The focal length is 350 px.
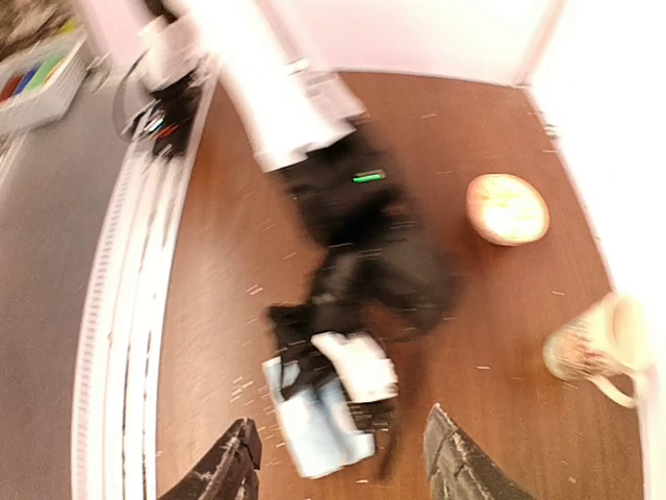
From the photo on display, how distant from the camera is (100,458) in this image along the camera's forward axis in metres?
0.32

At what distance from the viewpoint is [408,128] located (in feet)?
1.94

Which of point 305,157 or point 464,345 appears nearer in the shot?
point 305,157

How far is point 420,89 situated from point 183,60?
0.45m

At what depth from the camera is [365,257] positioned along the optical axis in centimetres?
27.0

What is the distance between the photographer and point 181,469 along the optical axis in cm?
33.1

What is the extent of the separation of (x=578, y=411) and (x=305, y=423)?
1.242ft

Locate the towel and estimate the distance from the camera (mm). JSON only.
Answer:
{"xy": [312, 415], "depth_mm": 352}

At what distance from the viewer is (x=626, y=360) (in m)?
0.31

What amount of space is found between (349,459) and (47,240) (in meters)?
0.56

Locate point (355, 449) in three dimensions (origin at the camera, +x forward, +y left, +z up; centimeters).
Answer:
(35.0, -1.9, -22.4)

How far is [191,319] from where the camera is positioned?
0.42 meters

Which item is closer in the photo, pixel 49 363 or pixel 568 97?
pixel 49 363

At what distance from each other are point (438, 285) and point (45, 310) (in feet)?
1.75

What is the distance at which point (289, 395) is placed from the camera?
34.0 cm

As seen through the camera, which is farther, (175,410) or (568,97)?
(568,97)

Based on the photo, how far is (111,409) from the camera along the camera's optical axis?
34.9cm

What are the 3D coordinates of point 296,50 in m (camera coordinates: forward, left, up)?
(0.224, 0.030, 0.141)
